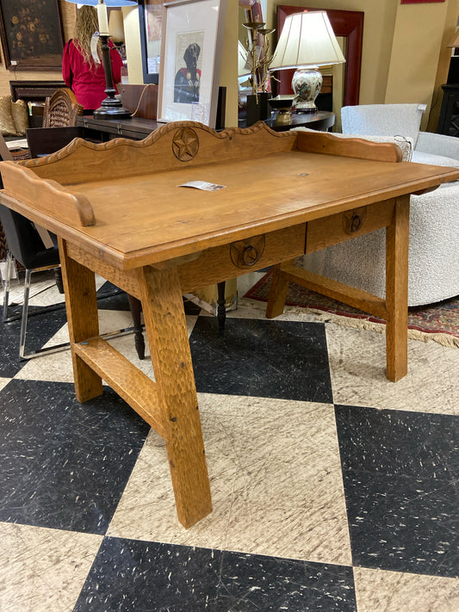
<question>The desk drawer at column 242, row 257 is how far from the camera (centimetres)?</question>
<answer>194.9 cm.</answer>
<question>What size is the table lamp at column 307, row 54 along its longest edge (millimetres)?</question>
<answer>606 mm.</answer>
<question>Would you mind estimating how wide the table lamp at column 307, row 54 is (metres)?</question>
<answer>0.419 m.</answer>
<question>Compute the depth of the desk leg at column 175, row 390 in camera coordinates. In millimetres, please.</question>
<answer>1893 mm.</answer>
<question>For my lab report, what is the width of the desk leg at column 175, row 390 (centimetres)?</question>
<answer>10.8 cm.</answer>
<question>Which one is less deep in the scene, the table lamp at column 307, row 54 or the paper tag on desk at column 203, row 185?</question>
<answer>The paper tag on desk.</answer>
